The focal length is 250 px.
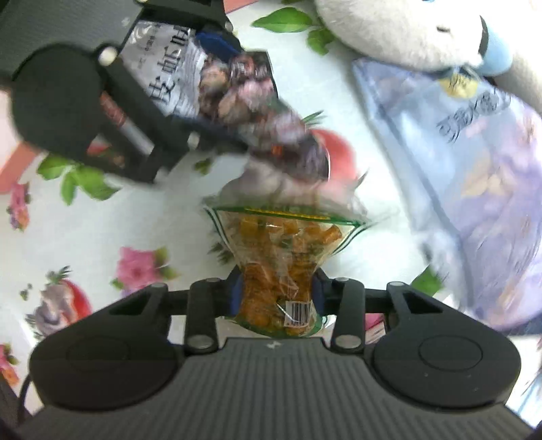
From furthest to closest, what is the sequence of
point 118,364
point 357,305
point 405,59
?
point 405,59 > point 357,305 > point 118,364

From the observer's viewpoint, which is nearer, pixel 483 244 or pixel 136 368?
pixel 136 368

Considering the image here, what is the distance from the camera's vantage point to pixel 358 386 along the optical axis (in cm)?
4.0

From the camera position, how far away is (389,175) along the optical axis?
0.487 ft

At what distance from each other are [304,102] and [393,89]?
0.212 feet

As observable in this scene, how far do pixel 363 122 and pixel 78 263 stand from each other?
228 millimetres

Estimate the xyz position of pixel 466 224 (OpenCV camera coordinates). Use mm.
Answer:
(141, 11, 147)

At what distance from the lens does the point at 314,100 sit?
147 mm

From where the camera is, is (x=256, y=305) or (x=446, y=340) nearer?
(x=446, y=340)

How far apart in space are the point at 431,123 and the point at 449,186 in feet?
0.15

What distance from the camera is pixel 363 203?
0.15 meters

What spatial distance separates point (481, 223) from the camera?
0.480 ft

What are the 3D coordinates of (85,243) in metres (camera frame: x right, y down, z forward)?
(-0.137, 0.025, 0.144)

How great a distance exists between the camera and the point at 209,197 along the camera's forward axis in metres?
0.15

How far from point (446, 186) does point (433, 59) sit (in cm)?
9.7

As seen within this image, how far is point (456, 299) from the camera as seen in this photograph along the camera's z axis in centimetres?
15.0

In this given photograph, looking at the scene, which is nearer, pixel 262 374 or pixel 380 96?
pixel 262 374

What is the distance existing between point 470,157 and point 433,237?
0.07 m

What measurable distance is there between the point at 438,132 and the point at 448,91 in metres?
0.04

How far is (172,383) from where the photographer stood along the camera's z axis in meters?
0.04

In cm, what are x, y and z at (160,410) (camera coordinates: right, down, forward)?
(-2.2, 3.8, 3.2)

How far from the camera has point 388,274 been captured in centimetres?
15.1

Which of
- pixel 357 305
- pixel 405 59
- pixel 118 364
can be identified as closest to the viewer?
pixel 118 364
